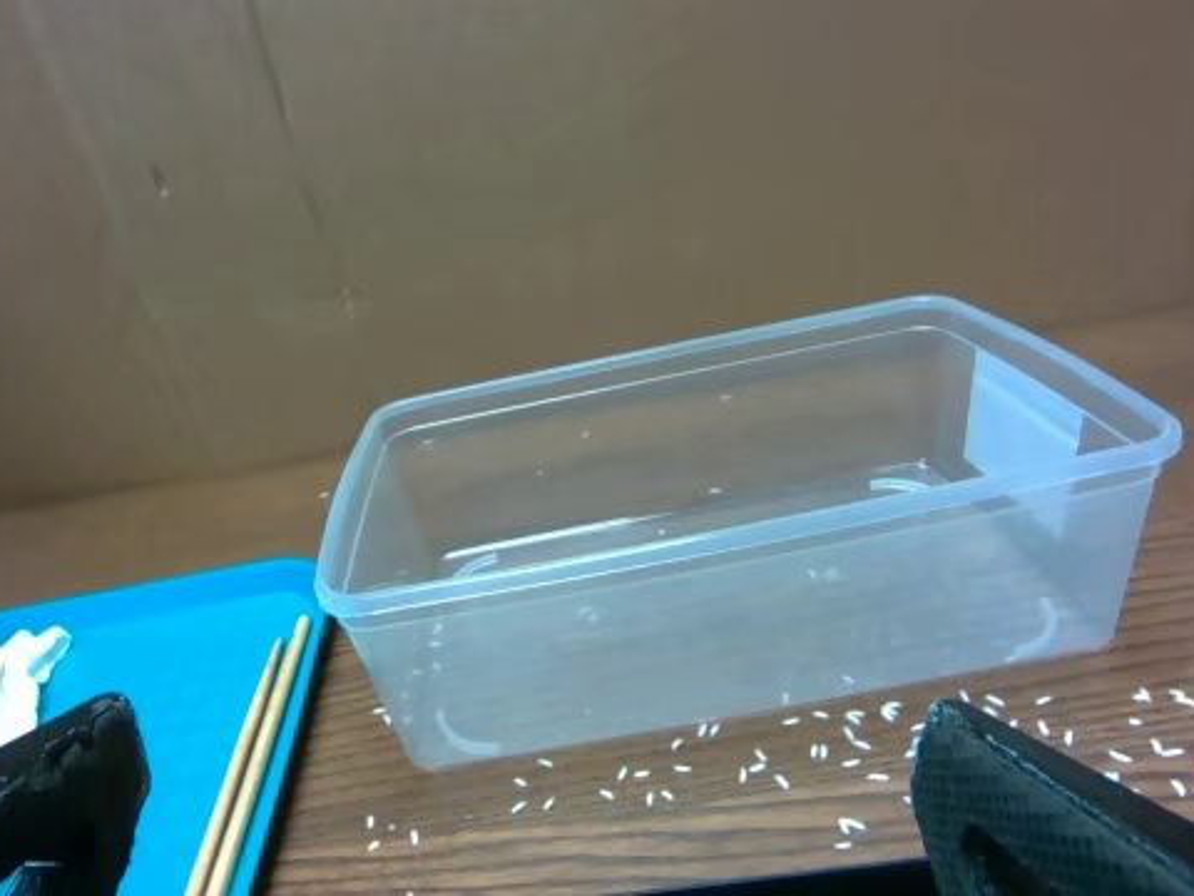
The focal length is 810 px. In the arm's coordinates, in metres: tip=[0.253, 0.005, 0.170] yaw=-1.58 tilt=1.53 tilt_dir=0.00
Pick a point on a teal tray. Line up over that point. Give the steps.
Teal tray: pixel (175, 635)
Going straight down, the gripper lands: below the image
Error right in the image ≈ -0.244 m
Error up in the image ≈ 0.294 m
Image right, in the arm's axes = (cos(yaw), sin(yaw)) = (cos(-1.58), sin(-1.58)) = (-0.009, -1.000)
Image up, in the arm's axes = (-sin(yaw), cos(yaw)) = (1.000, -0.009)
Move = error right · image right + error up · image up = -0.244 · (-0.009, -1.000) + 0.294 · (1.000, -0.009) = (0.296, 0.241) m
Target = tip + move = (0.253, 0.005) + (0.296, 0.241) = (0.549, 0.246) m
Length of the move = √(0.296² + 0.241²) = 0.382 m
Lined up already (within 0.02 m)? 0.382 ≥ 0.02, so no
